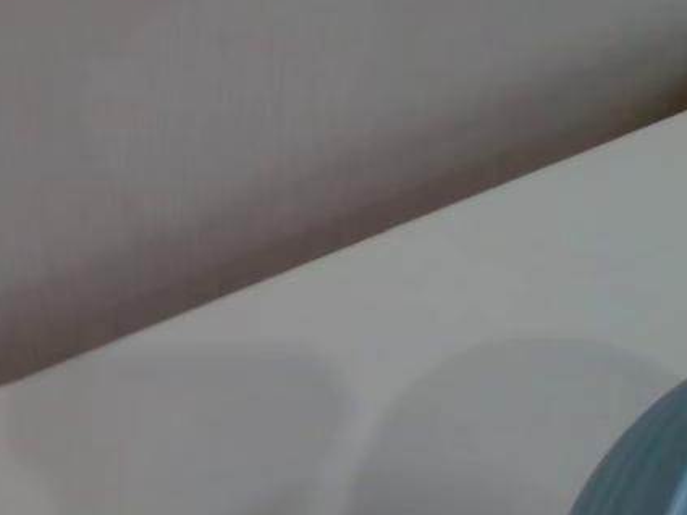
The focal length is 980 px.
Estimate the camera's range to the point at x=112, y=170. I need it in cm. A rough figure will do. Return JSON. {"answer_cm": 30}
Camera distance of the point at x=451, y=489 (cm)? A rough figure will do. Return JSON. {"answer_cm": 32}
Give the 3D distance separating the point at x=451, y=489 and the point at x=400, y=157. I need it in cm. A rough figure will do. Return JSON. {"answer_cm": 14}
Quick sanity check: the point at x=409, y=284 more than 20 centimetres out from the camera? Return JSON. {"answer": true}
